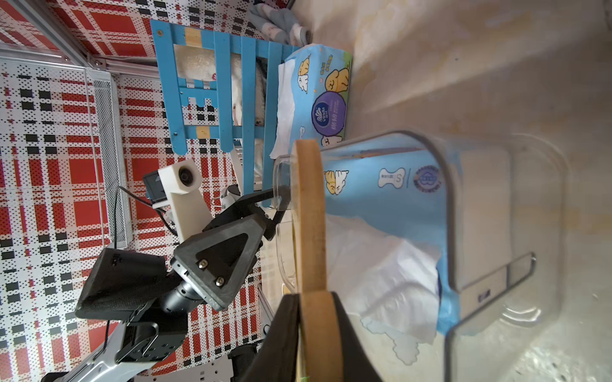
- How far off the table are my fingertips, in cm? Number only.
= 13.7
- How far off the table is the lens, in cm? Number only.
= 17.6
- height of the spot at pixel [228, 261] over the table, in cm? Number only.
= 15.8
